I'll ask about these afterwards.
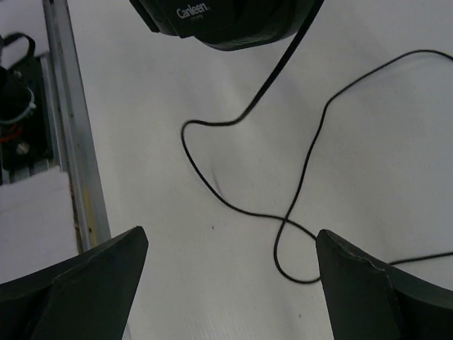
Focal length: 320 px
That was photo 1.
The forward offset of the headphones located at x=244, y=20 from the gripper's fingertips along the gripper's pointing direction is 9.0 cm.
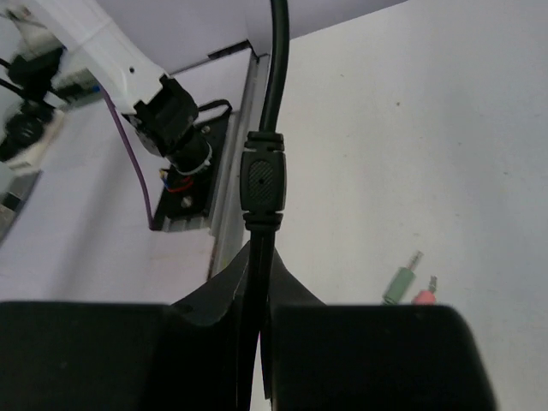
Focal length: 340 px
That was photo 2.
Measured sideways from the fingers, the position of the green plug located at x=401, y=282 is 12.8 cm right.
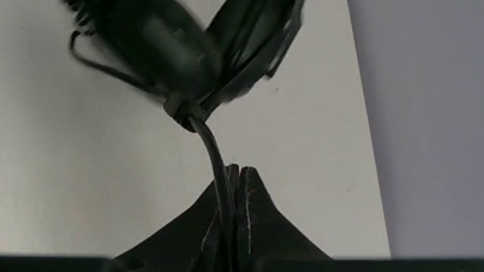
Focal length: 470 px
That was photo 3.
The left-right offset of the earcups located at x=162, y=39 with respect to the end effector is 5.0 cm left.
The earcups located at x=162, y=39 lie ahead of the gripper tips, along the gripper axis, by 12.8 cm.
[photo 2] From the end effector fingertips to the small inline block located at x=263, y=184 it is 7.2 cm.
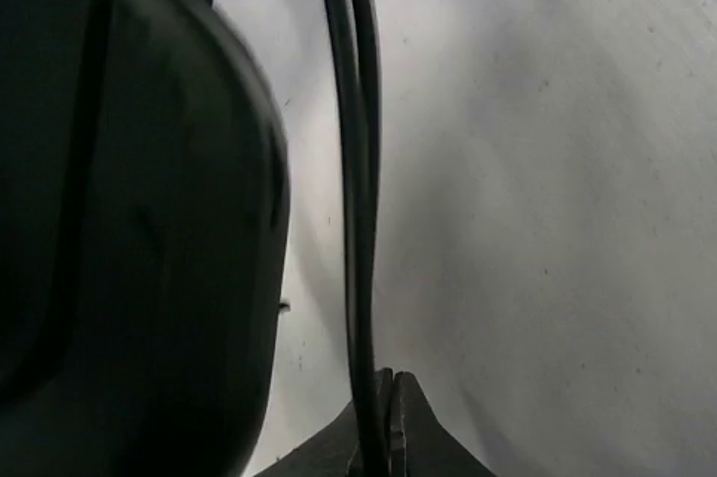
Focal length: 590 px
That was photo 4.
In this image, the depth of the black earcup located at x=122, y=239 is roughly 8.5 cm.
